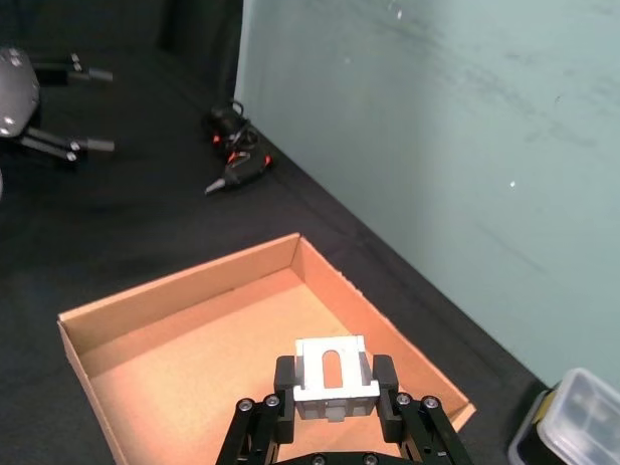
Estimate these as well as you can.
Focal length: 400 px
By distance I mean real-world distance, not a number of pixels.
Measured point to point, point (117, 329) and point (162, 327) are 1.3 inches apart.
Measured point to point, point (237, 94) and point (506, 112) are 28.0 inches apart.
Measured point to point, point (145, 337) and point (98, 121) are 13.1 inches apart.
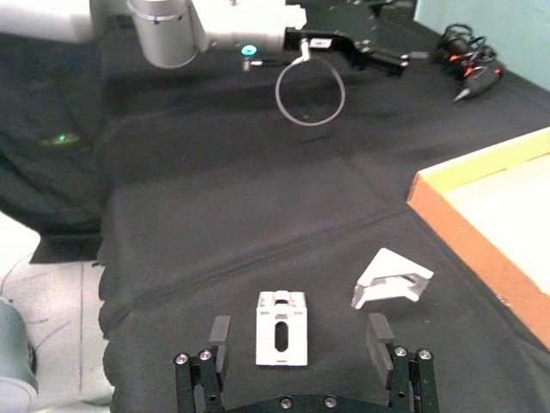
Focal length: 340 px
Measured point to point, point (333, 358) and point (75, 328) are 38.7 inches apart.
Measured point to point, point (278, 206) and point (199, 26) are 7.4 inches apart.
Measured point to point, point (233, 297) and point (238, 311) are 0.5 inches apart.
